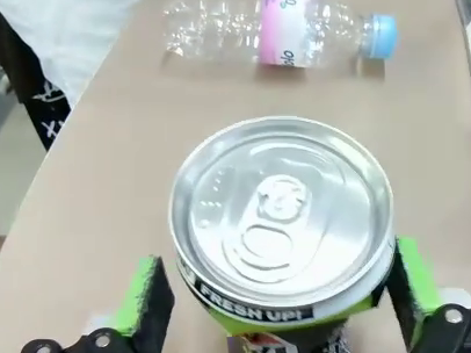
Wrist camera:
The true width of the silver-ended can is 2 inches.
